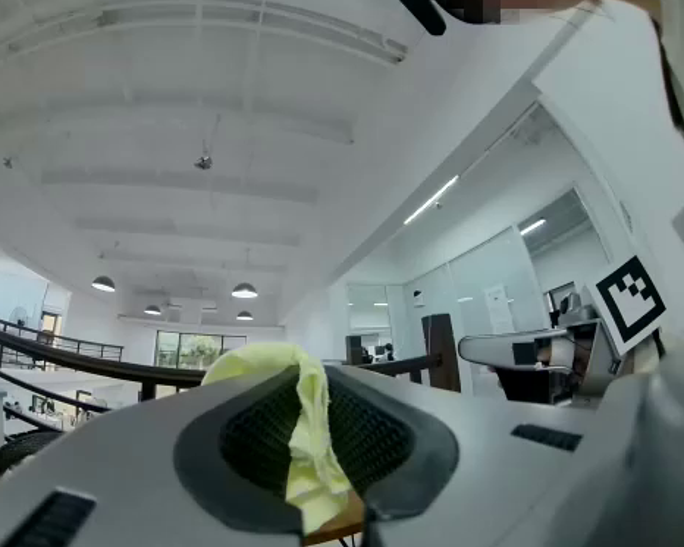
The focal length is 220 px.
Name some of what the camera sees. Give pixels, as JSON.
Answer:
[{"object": "yellow cloth", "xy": [303, 446]}]

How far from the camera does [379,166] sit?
83.80 inches

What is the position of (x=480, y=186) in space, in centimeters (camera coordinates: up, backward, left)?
(128.7, -301.6, -215.5)

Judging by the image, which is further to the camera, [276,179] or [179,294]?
[179,294]

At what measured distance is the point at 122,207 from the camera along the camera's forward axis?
2976mm

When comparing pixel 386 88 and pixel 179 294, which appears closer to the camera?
pixel 386 88

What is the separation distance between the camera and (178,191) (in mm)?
3096

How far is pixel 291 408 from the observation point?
9.5 cm

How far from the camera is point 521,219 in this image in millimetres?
2563

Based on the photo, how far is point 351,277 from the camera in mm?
4457

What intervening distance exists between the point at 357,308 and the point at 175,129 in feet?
14.147

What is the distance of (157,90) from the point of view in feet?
5.020

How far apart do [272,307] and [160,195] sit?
495.5cm

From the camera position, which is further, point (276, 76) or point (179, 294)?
point (179, 294)

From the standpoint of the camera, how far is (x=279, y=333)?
7.221m

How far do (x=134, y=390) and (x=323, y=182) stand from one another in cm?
827.2

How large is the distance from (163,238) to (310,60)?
4.502m

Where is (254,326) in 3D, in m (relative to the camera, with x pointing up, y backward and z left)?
(-1.787, -6.929, 2.854)
